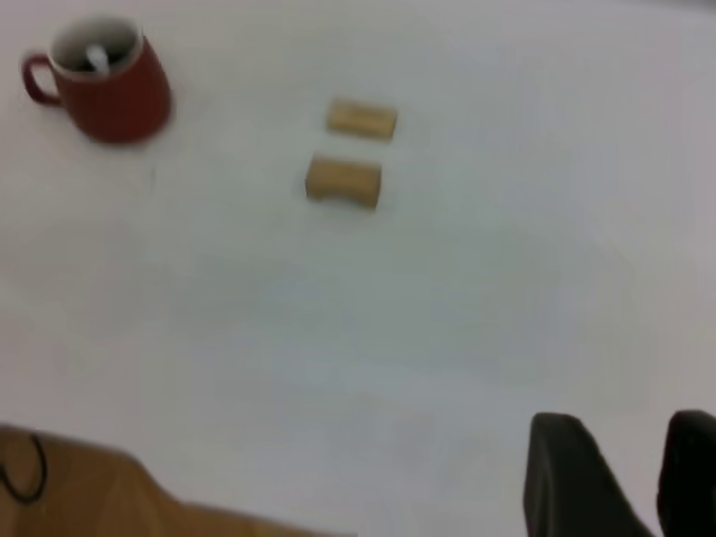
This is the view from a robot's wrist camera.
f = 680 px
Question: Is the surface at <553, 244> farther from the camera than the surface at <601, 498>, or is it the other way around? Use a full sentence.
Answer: Measured from the camera, the farther of the surface at <553, 244> and the surface at <601, 498> is the surface at <553, 244>.

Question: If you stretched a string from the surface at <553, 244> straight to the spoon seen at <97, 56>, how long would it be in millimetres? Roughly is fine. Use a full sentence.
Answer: In the real scene, the surface at <553, 244> and the spoon seen at <97, 56> are separated by 426mm, point to point.

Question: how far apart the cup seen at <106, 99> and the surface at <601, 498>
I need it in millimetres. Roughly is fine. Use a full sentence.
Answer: The Euclidean distance from the cup seen at <106, 99> to the surface at <601, 498> measures 570mm.

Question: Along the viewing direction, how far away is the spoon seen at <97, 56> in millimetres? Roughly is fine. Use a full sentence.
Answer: Measured from the camera, the spoon seen at <97, 56> is 598mm away.

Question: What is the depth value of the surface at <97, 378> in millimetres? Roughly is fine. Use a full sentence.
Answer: The surface at <97, 378> lies at roughly 514mm from the camera.

